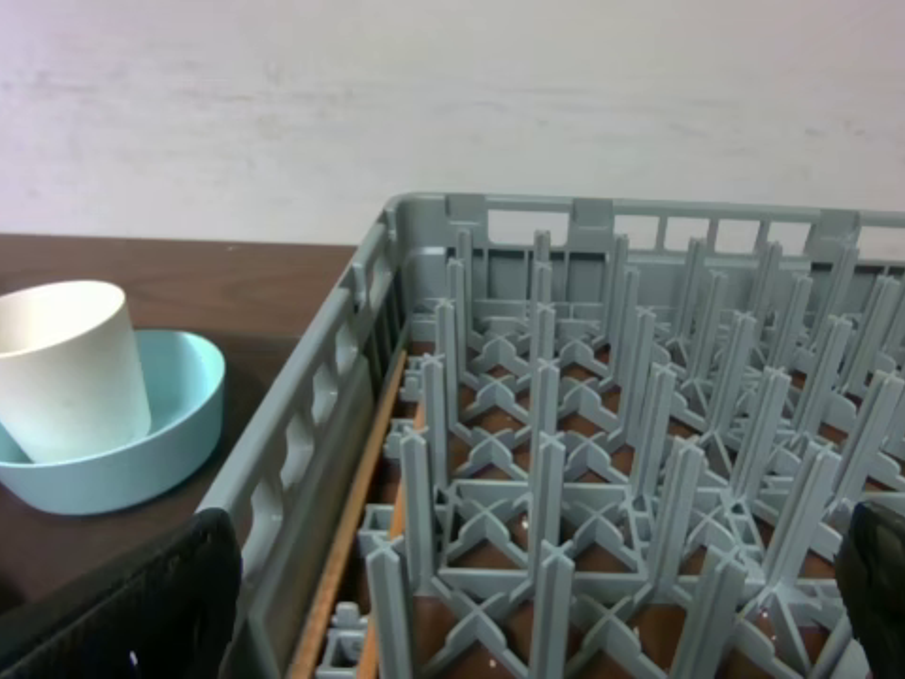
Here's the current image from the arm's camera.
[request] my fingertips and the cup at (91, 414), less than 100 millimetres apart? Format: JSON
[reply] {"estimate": false}
